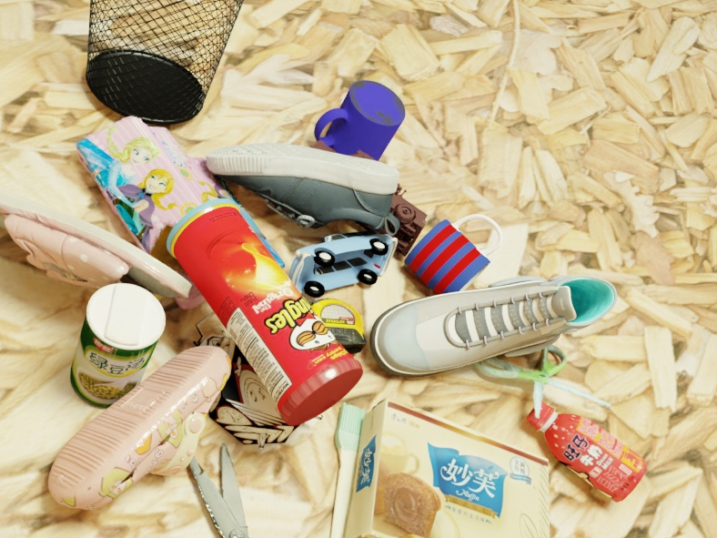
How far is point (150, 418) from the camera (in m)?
0.711
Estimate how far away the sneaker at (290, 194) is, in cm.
97.7
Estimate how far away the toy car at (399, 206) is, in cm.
104.0
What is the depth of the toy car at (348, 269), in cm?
96.9
